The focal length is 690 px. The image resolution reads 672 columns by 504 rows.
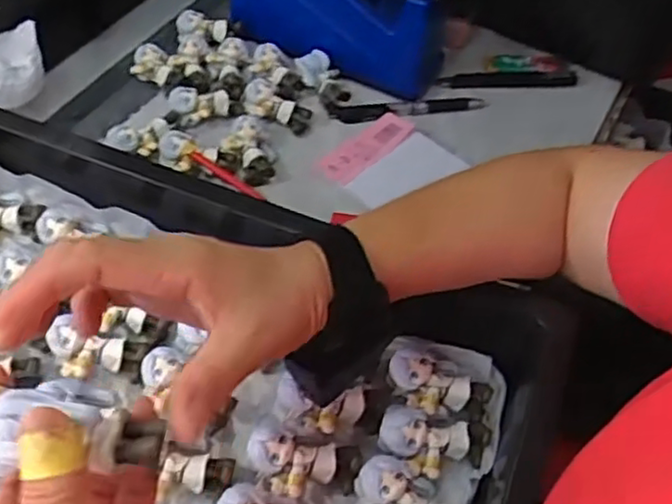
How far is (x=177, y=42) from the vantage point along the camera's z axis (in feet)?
2.050

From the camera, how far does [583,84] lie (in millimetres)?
591

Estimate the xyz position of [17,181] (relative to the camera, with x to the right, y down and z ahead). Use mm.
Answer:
(-225, -50, 488)

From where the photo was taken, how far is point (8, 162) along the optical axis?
0.493 m

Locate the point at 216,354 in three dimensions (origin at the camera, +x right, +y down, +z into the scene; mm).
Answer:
(-48, 41, 277)

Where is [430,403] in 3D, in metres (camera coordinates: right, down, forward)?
(0.055, 0.088, 0.404)

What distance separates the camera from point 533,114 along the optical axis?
607mm

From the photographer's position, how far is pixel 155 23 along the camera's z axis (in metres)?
0.651

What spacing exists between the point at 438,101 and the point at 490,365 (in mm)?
245

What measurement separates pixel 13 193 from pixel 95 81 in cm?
16.1

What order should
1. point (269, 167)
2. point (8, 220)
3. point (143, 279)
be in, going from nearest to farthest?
1. point (143, 279)
2. point (8, 220)
3. point (269, 167)

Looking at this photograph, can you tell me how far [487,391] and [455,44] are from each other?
32.3cm

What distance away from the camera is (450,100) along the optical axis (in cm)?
57.7

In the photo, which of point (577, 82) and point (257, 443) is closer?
point (257, 443)

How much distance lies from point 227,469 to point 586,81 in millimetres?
433

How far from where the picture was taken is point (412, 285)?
1.191 feet

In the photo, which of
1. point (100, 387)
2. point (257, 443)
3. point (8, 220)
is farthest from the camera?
point (8, 220)

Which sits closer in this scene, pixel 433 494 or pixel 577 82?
pixel 433 494

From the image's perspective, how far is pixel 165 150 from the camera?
0.544 metres

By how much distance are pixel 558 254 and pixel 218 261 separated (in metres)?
0.209

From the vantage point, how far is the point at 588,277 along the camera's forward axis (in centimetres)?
40.1

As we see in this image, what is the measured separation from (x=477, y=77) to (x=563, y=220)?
0.758 feet

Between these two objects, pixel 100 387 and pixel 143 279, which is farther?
pixel 100 387
